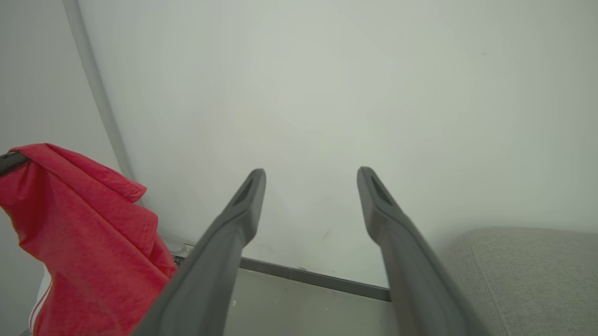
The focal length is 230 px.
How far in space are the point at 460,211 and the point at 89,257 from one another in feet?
1.942

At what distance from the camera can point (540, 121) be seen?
34.8 centimetres

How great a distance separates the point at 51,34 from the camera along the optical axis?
18.75 inches

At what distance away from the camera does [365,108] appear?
0.427 m

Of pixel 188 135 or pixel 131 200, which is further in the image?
pixel 188 135

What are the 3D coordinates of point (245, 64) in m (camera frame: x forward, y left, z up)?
(0.462, 0.107, 0.207)

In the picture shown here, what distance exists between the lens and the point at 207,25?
0.450 meters

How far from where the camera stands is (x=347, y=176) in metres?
0.498

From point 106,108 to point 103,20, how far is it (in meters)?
0.218

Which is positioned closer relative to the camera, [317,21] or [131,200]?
[131,200]

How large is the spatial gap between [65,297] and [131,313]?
83 millimetres

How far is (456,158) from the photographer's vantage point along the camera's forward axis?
414 millimetres

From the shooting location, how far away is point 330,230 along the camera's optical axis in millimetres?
578

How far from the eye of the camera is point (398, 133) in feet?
1.404

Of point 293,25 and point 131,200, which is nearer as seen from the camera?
point 131,200

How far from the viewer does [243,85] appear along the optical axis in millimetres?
484

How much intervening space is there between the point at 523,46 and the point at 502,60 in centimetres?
3.1

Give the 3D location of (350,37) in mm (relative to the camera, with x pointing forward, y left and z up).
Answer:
(386, -87, 220)

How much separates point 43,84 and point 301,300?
2.667 ft

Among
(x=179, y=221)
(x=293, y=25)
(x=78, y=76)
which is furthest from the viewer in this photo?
(x=179, y=221)

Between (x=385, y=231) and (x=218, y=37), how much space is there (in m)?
0.506

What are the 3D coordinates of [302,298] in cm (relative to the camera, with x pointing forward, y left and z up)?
(64.8, -1.1, -36.6)

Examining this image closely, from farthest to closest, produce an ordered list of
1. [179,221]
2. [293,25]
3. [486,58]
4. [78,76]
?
[179,221]
[78,76]
[293,25]
[486,58]
